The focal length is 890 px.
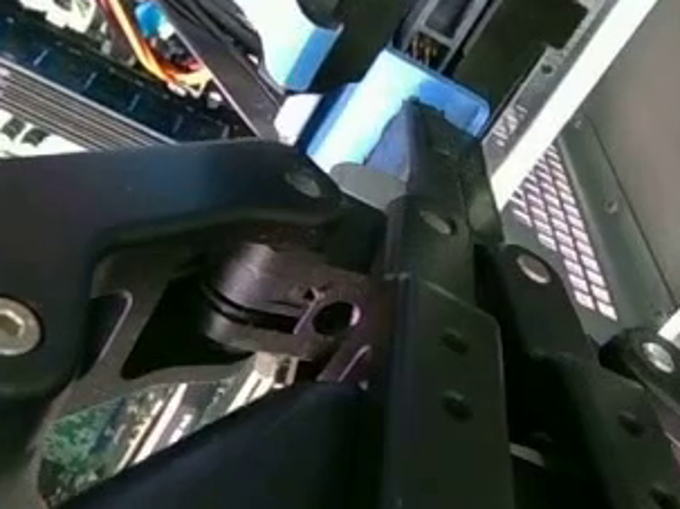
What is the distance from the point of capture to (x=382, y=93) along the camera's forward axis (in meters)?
0.152

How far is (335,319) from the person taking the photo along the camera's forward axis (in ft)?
0.380

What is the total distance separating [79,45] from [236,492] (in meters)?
0.240

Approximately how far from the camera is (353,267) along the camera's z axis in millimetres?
115

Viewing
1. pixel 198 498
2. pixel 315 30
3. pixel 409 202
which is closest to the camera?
pixel 198 498

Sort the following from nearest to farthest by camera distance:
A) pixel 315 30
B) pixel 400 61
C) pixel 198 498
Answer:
pixel 198 498
pixel 315 30
pixel 400 61

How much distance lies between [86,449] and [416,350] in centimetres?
34.1

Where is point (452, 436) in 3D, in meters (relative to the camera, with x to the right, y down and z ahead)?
(0.010, 0.016, 0.079)

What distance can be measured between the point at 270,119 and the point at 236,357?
0.129 metres

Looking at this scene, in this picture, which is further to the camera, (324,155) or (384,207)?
(324,155)

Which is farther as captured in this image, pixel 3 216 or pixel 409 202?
pixel 409 202

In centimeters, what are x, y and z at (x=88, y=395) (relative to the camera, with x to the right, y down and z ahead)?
(-2.7, 1.5, 9.7)

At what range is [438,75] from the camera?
0.492ft

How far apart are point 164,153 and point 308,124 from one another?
6.3cm

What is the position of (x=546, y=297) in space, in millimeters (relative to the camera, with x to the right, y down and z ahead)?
(28, 6, 120)

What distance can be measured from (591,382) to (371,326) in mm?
25

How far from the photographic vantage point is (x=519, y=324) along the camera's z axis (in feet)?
0.365

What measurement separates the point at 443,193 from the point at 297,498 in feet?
0.213

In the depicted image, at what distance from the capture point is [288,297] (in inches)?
4.44

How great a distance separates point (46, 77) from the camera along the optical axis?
0.278 metres

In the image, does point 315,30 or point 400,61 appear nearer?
point 315,30

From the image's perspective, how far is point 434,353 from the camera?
0.291 ft

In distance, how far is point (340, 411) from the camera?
86 millimetres
